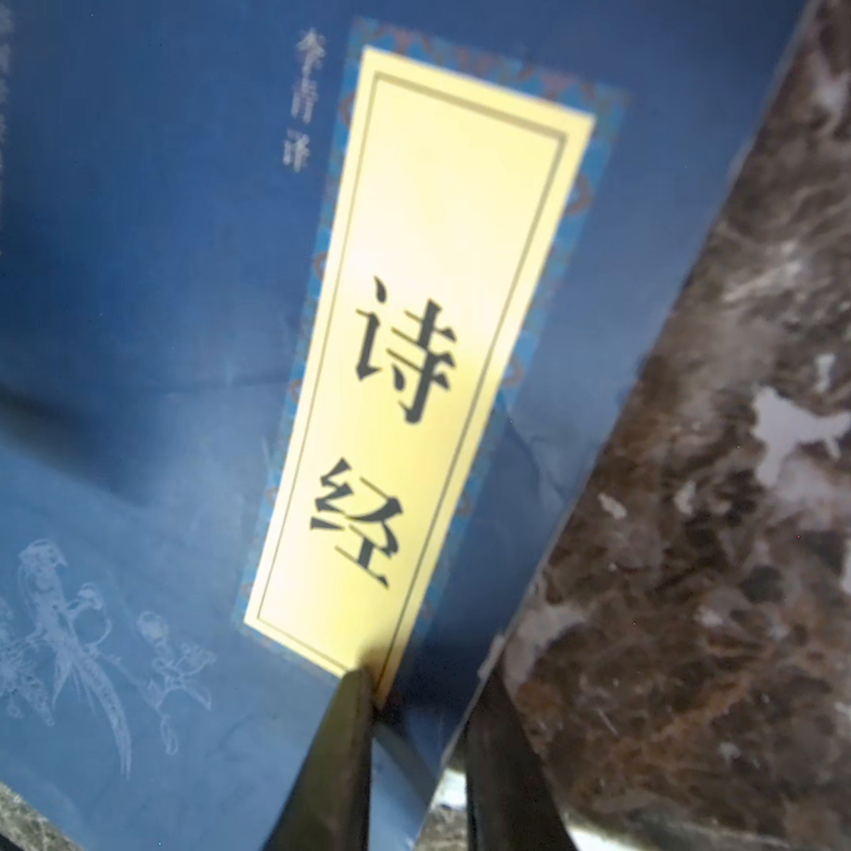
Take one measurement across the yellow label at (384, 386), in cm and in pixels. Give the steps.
True size ≈ 9.1 cm
Edges: (300, 653), (481, 80)
Size in pixels = √((481 - 300)² + (653 - 80)²) = 601 px
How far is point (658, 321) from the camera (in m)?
0.07
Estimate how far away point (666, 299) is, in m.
0.07
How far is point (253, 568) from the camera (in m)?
0.10
